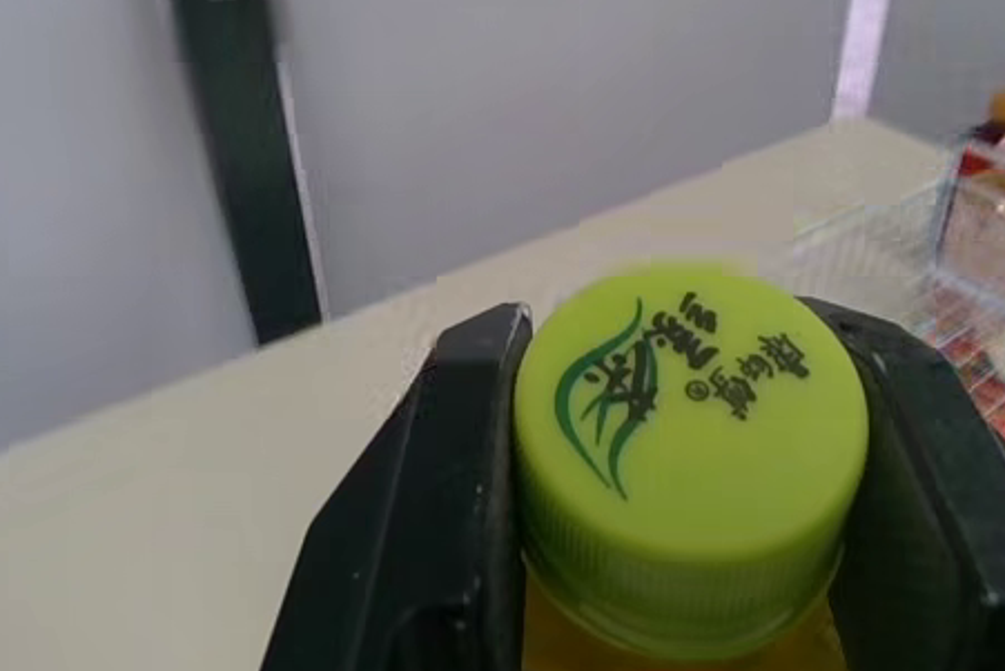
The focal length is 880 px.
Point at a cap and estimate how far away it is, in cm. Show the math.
Location: (691, 409)
Edges: (690, 264), (690, 658)
Size in pixels = 658 − 264 = 394 px
Physical size ≈ 3.5 cm
Distance = focal length × physical size / size in pixels = 880 × 3.5 / 394 = 7.8 cm
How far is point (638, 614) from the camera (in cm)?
7.1
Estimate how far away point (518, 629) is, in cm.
7.2
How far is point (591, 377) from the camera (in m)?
0.076
